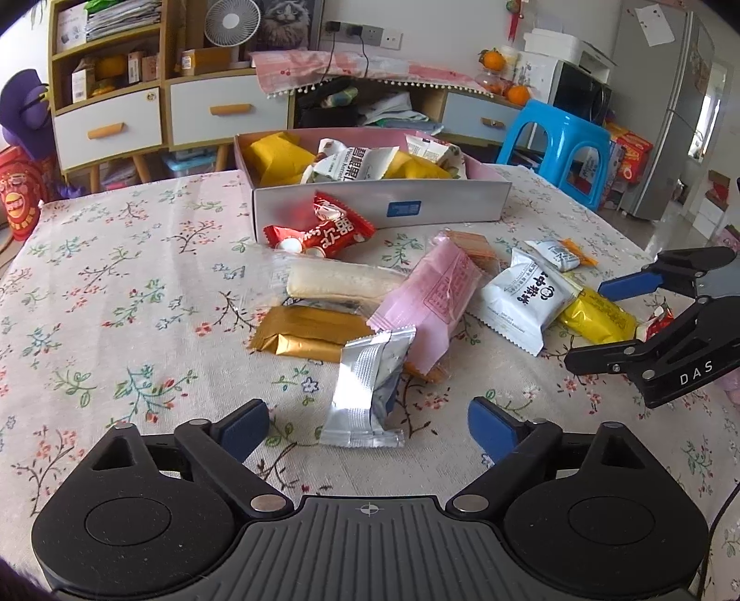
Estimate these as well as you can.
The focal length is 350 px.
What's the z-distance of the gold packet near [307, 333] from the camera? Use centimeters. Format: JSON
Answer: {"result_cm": 18.3}
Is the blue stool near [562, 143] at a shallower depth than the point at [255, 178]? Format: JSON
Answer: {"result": false}
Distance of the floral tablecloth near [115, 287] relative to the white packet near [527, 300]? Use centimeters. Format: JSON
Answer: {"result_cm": 28.8}
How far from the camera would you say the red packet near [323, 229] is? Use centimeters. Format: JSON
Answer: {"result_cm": 22.6}
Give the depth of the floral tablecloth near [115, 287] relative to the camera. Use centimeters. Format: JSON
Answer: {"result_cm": 20.3}
